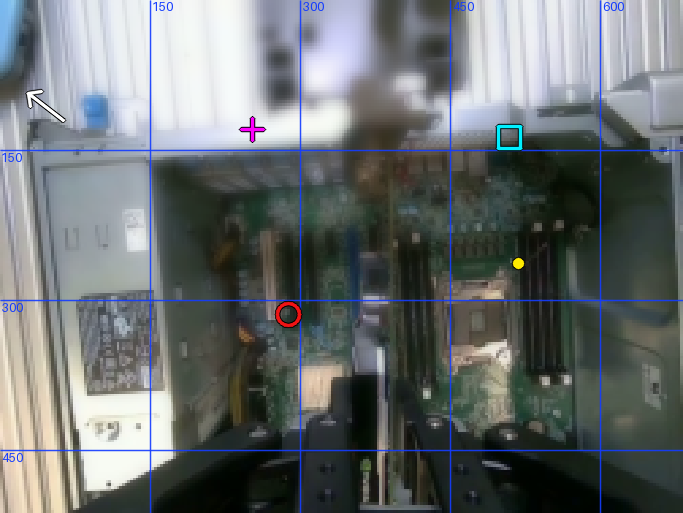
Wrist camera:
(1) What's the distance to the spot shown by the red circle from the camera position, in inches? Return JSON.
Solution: {"answer_in": 16.1}
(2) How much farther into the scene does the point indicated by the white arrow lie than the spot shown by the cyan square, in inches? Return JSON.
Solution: {"answer_in": 4.4}
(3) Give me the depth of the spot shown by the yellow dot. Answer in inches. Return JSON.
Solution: {"answer_in": 15.9}
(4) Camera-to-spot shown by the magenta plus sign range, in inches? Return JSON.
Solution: {"answer_in": 10.0}
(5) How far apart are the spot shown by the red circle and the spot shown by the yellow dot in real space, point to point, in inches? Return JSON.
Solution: {"answer_in": 8.9}
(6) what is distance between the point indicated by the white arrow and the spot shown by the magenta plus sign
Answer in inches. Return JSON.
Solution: {"answer_in": 12.5}
